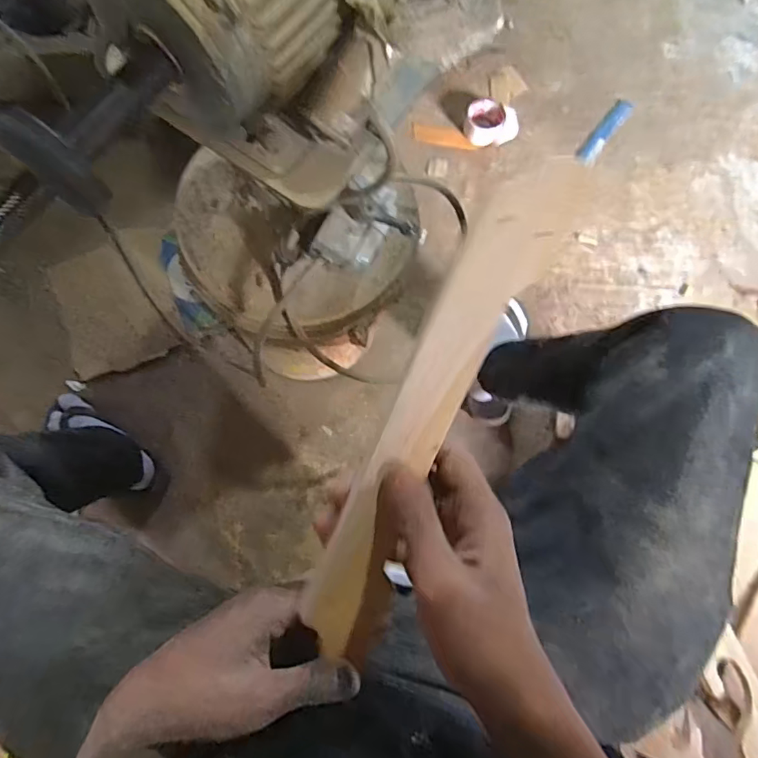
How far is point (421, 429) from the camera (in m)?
0.236
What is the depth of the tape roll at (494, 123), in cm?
105.5
